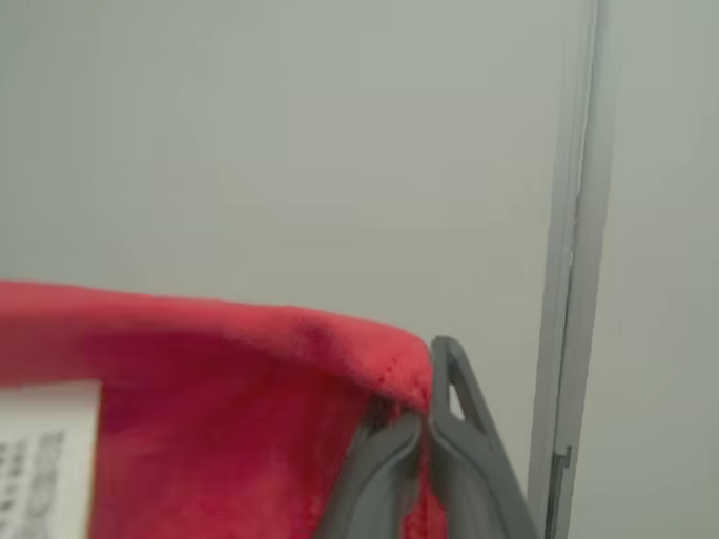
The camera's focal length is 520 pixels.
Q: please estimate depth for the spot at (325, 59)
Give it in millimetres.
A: 680 mm
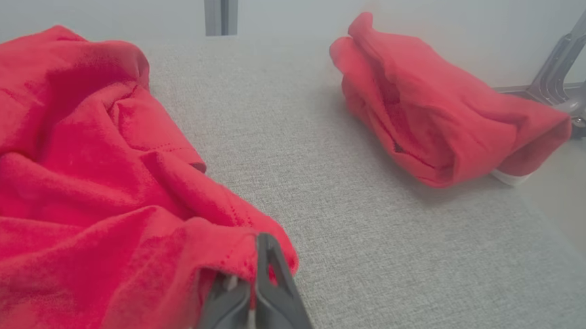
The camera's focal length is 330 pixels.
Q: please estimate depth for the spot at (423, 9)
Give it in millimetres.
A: 829 mm
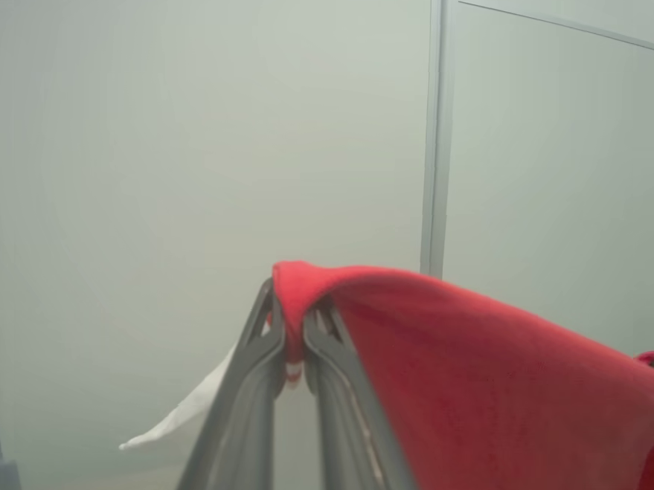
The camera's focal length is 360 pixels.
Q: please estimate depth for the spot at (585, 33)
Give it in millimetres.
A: 1030 mm
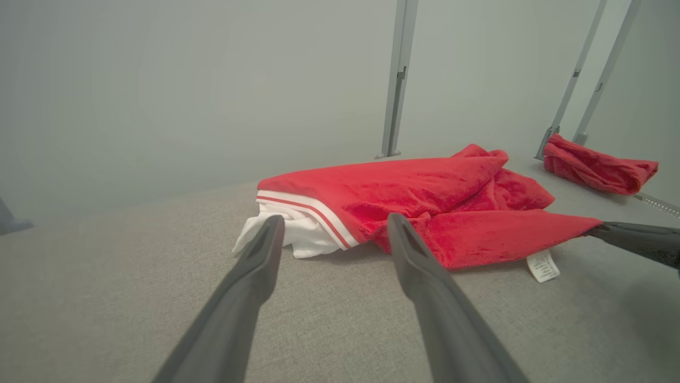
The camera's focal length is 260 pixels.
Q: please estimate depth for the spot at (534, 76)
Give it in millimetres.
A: 1014 mm
